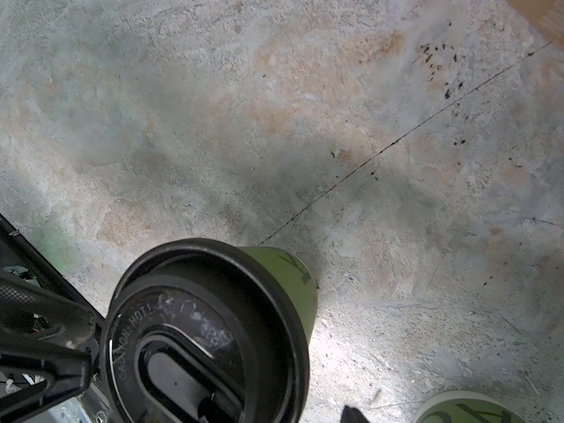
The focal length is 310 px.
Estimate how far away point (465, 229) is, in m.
0.178
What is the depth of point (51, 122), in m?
0.288
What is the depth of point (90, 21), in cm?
26.1
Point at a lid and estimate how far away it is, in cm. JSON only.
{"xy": [205, 355], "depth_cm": 10.5}
